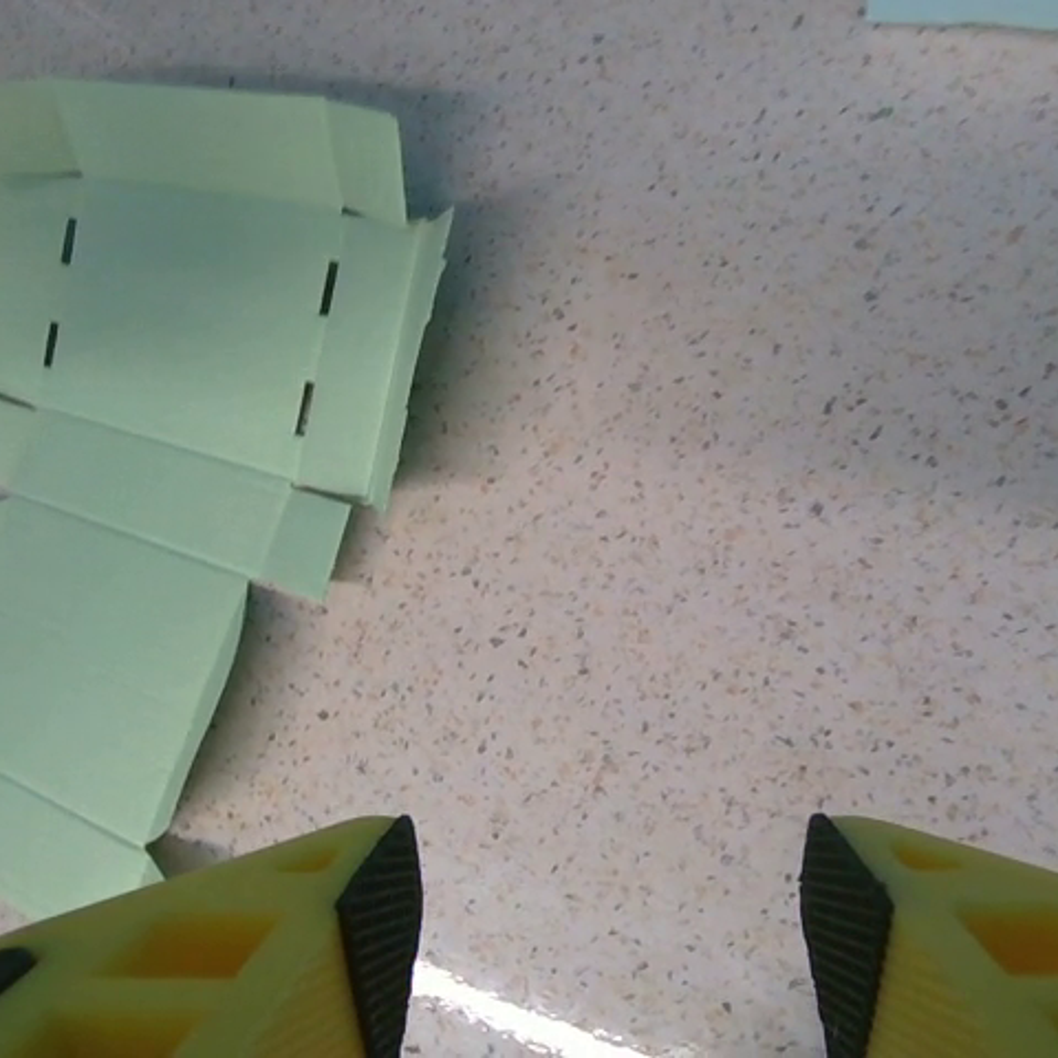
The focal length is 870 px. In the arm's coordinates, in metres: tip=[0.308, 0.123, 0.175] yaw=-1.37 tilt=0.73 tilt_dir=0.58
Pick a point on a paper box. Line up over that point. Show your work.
Paper box: pixel (177, 309)
Where the gripper would land: (793, 773)
Gap right in the picture ≈ -0.242 m
Gap up in the picture ≈ 0.186 m
Picture right, in the arm's axes = (cos(yaw), sin(yaw)) = (cos(-1.37), sin(-1.37)) = (0.199, -0.980)
Picture up, in the arm's axes = (-sin(yaw), cos(yaw)) = (0.980, 0.199)
Move = gap right · picture right + gap up · picture up = -0.242 · (0.199, -0.980) + 0.186 · (0.980, 0.199) = (0.134, 0.274) m
New position = tip + move = (0.308, 0.123) + (0.134, 0.274) = (0.442, 0.397) m
Length of the move = √(0.134² + 0.274²) = 0.305 m
Lined up before the move (within 0.02 m)? 0.305 ≥ 0.02, so no
